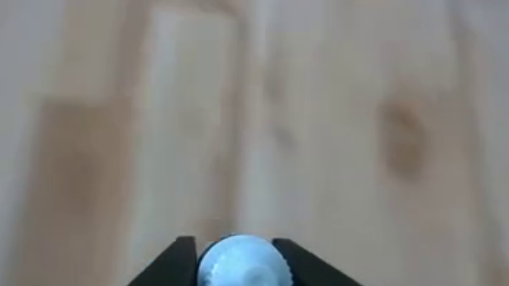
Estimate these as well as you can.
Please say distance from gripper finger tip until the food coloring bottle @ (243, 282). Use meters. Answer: My estimate: 0.029 meters.
